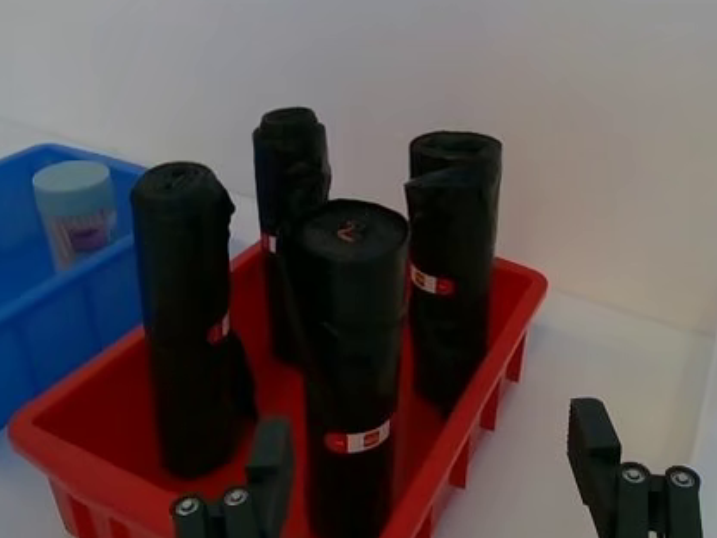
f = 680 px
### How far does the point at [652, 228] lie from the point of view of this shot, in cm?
45.1 cm

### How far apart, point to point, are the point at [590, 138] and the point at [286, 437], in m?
0.353 m

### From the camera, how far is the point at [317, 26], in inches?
20.1 in

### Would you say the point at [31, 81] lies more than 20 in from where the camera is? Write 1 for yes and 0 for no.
1

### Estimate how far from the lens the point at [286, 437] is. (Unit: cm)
16.4 cm

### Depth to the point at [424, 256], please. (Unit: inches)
13.8 in

